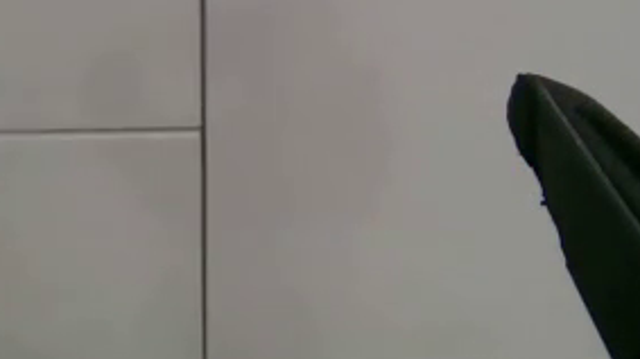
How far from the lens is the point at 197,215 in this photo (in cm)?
36.2

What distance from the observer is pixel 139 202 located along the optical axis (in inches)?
13.76

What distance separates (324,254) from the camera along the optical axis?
397 mm

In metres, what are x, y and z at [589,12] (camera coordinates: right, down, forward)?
(0.108, -0.070, 0.322)

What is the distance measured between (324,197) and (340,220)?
1.9cm

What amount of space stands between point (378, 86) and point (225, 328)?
177 mm

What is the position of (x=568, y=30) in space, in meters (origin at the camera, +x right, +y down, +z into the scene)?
(0.102, -0.063, 0.327)

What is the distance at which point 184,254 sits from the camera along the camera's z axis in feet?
1.244

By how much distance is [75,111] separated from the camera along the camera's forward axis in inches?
12.10

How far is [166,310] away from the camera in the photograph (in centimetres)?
40.7

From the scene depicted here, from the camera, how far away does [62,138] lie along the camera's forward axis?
0.316 m

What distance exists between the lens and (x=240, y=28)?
0.970 feet

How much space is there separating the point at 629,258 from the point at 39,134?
0.880 feet

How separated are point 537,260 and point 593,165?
33.6 cm

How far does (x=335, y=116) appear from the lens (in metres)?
0.336

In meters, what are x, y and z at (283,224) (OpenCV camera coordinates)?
(-0.019, 0.022, 0.377)

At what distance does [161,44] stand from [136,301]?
0.164 metres

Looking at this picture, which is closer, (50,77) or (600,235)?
(600,235)

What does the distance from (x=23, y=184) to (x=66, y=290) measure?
7.8 centimetres
